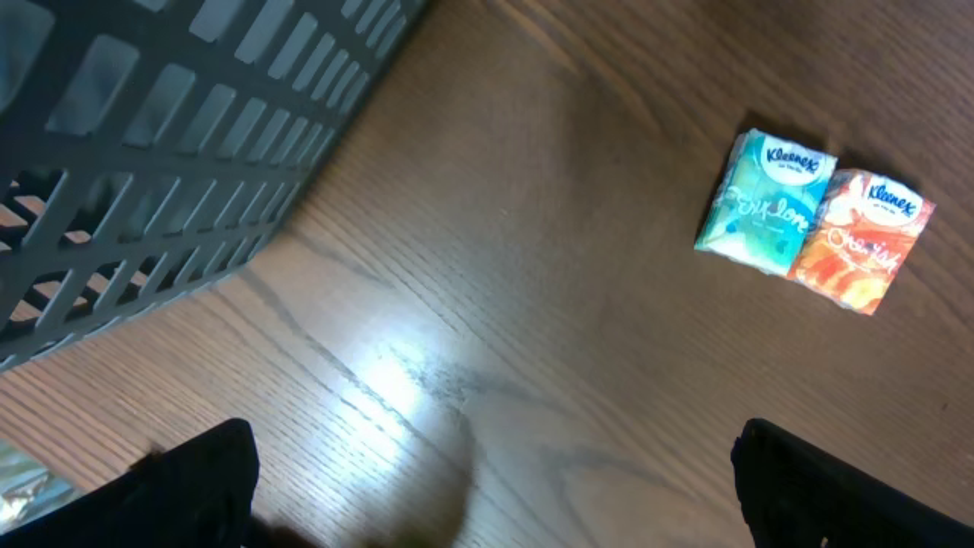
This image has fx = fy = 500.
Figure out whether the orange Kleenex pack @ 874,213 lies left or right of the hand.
Right
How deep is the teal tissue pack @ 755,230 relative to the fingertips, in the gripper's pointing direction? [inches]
About 7.7in
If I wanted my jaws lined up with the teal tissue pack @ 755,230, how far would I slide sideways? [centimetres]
Right 15.3cm
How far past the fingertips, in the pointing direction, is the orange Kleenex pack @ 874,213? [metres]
About 0.195m
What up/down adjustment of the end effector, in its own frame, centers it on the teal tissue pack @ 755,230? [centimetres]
Down 2.9cm
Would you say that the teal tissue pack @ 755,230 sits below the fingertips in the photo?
No
